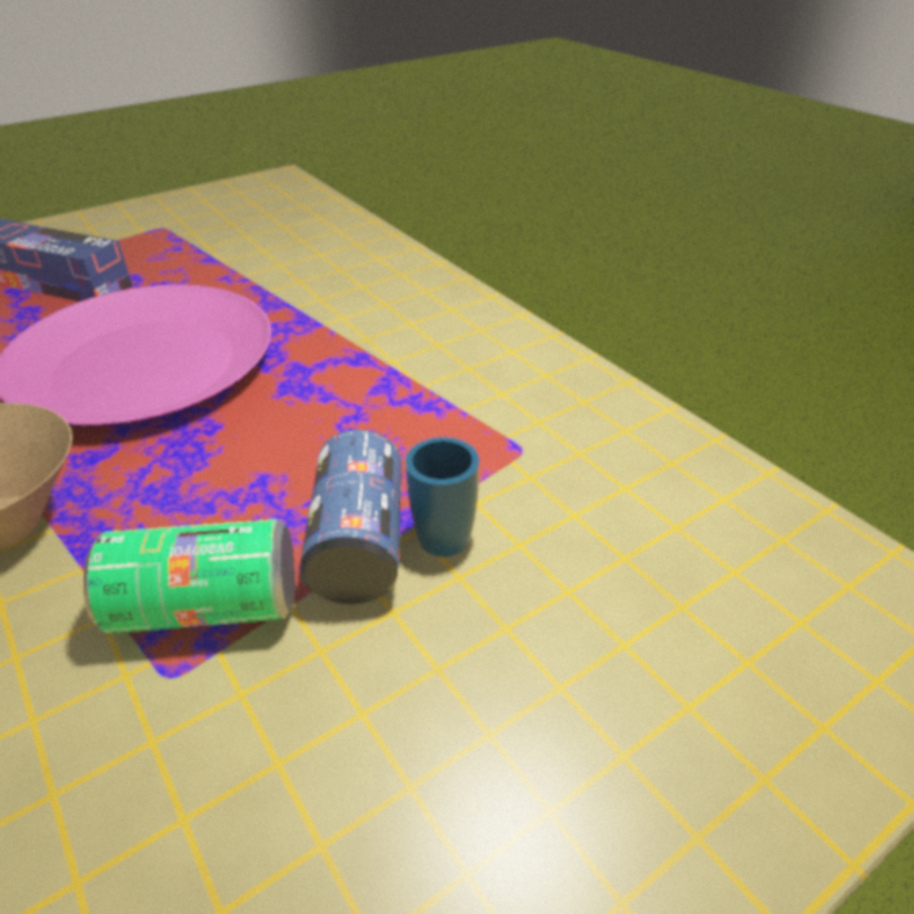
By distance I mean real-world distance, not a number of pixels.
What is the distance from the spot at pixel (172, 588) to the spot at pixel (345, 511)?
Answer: 0.117m.
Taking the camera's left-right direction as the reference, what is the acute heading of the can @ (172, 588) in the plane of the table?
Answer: 6°.
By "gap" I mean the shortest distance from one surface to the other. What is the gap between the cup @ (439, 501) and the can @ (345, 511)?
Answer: 0.007m.
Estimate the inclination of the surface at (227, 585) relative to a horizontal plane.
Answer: 56°.
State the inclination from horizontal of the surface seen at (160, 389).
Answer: 0°.
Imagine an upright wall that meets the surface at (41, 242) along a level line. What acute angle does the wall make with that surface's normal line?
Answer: 2°.
